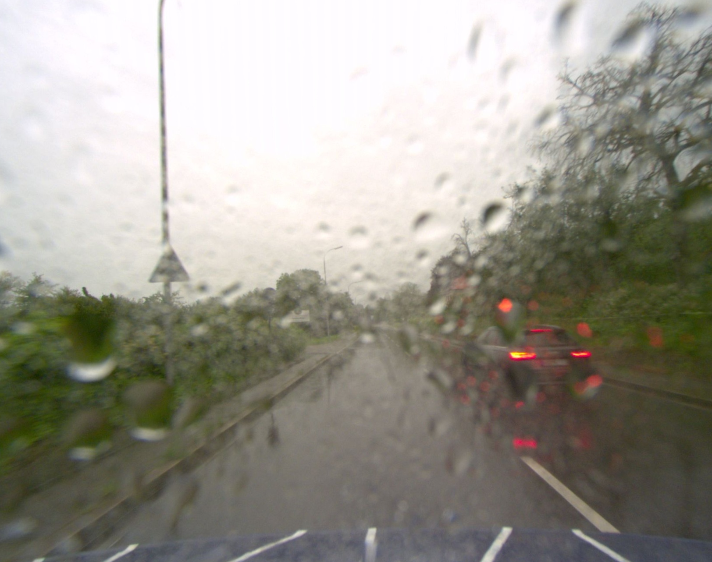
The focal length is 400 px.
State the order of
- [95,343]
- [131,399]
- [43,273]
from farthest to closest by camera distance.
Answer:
[43,273], [131,399], [95,343]

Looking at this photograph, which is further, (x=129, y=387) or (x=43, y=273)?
(x=43, y=273)

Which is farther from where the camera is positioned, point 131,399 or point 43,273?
point 43,273

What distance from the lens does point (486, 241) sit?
3231 cm

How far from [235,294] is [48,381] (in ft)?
142

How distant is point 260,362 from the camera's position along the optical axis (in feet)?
45.6

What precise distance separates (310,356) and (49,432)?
1484cm

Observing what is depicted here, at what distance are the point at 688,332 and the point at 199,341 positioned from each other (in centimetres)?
1248

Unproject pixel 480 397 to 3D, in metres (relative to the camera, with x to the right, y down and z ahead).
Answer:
(2.70, 2.51, 8.23)

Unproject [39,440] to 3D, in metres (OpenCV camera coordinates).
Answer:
(-3.75, 1.91, 4.72)

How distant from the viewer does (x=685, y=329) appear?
9.31m

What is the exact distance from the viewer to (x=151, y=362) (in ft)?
25.0

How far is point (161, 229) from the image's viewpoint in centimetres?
775

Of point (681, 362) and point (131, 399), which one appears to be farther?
point (681, 362)

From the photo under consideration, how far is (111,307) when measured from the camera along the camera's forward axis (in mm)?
48138

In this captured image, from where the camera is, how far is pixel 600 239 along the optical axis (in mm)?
18615

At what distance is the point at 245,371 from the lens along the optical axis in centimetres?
1202

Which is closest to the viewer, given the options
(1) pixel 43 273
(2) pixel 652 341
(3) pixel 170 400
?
(3) pixel 170 400

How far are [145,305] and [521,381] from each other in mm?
48519

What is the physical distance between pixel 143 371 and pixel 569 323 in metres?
17.4

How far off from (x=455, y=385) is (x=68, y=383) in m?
8.17

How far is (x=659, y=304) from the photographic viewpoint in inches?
514

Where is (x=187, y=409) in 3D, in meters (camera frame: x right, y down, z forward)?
(-3.24, 2.50, 7.61)
